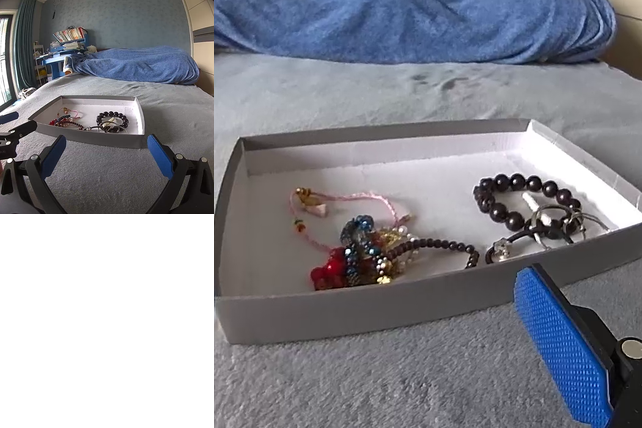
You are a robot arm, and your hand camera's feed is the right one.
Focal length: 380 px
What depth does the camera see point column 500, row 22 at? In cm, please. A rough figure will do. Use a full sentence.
Measured from the camera, point column 500, row 22 is 88 centimetres away.
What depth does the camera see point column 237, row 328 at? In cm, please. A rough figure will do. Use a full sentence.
Measured from the camera, point column 237, row 328 is 15 centimetres away.
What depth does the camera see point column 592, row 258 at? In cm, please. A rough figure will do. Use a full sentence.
Measured from the camera, point column 592, row 258 is 22 centimetres away.
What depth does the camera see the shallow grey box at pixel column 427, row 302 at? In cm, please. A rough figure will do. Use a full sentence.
Measured from the camera, the shallow grey box at pixel column 427, row 302 is 18 centimetres away.
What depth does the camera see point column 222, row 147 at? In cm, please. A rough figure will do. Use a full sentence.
Measured from the camera, point column 222, row 147 is 34 centimetres away.
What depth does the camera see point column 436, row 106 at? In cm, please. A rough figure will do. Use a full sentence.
Measured from the camera, point column 436, row 106 is 50 centimetres away.
